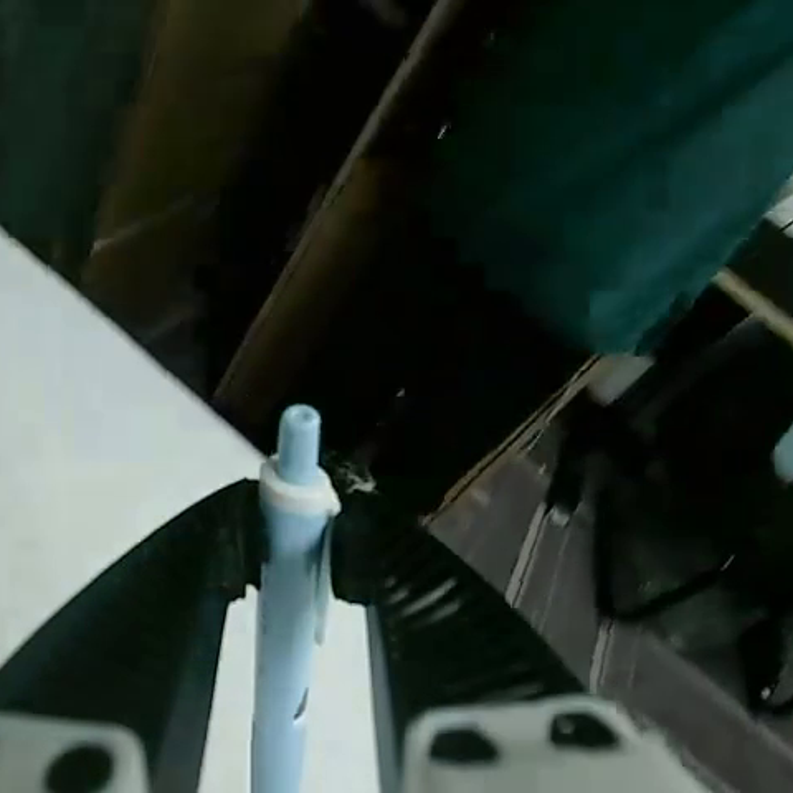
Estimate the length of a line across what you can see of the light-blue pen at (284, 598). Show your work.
Actual span ≈ 1.3 cm
Opposite edges: (259, 598), (328, 600)
Apparent span = √((328 - 259)² + (600 - 598)²) = 69 px
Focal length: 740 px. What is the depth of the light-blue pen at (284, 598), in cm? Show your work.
Distance from the camera = focal length × actual span / apparent span = 740 × 1.3 / 69 = 13.9 cm
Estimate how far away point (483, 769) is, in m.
0.074
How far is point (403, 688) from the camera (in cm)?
8.7
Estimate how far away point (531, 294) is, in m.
0.942
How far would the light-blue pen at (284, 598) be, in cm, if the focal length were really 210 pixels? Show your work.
Distance from the camera = focal length × actual span / apparent span = 210 × 1.3 / 69 = 4.0 cm
